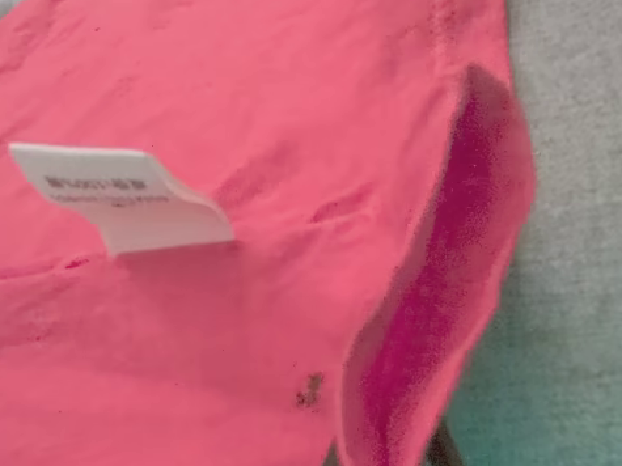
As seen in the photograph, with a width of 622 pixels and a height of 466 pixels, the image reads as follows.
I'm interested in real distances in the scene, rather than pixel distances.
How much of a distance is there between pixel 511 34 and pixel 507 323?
0.085 meters

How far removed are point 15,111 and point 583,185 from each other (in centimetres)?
18.3

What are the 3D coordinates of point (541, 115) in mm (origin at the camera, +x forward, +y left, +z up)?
(141, -49, 25)

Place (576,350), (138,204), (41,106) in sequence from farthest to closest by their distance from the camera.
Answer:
(41,106), (138,204), (576,350)

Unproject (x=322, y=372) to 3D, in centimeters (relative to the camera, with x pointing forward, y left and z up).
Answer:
(11.1, -0.2, -2.4)

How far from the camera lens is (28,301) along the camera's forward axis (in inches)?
5.87

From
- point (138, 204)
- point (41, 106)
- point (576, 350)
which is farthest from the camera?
point (41, 106)

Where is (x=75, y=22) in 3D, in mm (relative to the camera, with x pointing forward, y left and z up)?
(257, 82, 72)

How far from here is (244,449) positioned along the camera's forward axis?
0.107m

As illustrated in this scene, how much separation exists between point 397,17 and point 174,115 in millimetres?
62

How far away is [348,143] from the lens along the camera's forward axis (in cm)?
14.6

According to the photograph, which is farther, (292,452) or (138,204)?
(138,204)

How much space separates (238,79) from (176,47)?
39mm

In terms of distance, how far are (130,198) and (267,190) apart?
0.029m

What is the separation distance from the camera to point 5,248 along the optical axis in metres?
0.175

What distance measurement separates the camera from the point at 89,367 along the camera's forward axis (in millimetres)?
135

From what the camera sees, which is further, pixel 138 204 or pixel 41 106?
pixel 41 106

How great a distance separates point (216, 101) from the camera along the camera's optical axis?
179 mm

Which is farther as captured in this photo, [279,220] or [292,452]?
[279,220]

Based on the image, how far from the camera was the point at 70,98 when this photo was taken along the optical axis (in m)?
0.218

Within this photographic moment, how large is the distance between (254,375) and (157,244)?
39 millimetres

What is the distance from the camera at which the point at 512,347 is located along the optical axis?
10.6 centimetres

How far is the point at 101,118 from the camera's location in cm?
19.9
